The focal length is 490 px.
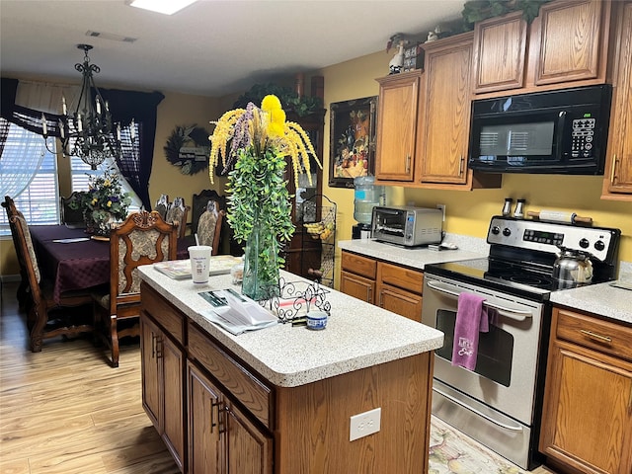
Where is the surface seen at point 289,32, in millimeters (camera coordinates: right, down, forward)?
(-195, -1524, 3625)

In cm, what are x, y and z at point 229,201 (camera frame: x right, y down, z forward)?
(-34, -14, 192)

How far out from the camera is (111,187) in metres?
4.45

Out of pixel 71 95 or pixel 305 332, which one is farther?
pixel 71 95

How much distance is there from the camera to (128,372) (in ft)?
11.4

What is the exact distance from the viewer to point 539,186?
2.97 m

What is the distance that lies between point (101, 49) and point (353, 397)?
13.6 ft

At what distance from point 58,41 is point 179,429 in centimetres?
355

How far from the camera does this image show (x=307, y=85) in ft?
16.3

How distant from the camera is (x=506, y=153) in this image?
282 centimetres

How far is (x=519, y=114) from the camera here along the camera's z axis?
272cm

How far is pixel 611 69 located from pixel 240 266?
6.62ft

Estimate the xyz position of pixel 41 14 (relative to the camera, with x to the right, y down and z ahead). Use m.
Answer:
(-1.89, -1.53, 3.35)

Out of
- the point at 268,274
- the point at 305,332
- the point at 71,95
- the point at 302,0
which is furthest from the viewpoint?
the point at 71,95

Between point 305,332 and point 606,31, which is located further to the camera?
point 606,31

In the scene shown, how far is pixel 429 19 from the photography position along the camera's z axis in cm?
329

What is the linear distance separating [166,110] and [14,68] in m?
1.79

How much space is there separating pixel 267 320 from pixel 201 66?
3.96m

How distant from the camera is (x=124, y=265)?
3.51 metres

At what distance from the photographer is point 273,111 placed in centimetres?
178

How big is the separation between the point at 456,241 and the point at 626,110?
4.75 feet

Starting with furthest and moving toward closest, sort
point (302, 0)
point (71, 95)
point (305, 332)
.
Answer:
point (71, 95) → point (302, 0) → point (305, 332)

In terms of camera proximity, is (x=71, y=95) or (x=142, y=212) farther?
(x=71, y=95)
